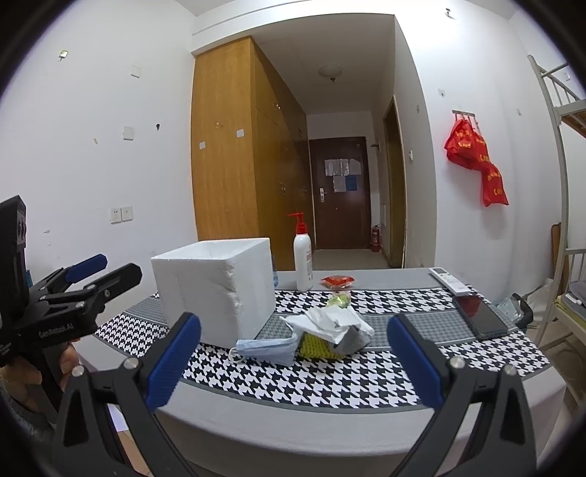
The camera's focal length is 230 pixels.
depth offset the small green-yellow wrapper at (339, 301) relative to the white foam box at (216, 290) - 11.4 centimetres
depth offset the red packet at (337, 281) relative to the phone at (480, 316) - 25.4 centimetres
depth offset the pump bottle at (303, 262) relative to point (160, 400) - 49.8 centimetres
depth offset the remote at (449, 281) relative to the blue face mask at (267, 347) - 17.7 centimetres
